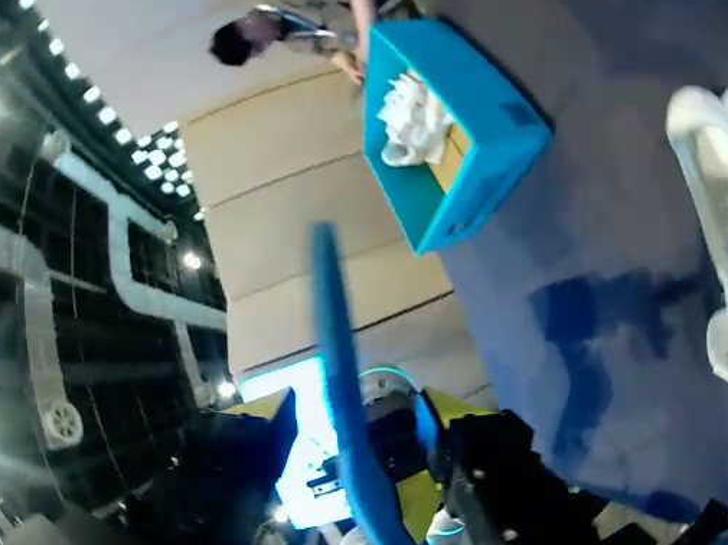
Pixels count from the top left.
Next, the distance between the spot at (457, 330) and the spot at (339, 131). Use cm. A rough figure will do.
184 cm or so.
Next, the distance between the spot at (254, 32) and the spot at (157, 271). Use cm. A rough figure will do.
541 cm or so.
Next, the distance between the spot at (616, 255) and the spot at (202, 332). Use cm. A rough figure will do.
663 cm or so.
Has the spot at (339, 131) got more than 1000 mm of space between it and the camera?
Yep.
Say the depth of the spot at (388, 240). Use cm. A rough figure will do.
Somewhere near 238 cm.
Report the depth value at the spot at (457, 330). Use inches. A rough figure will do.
The camera is 78 in from the spot at (457, 330).
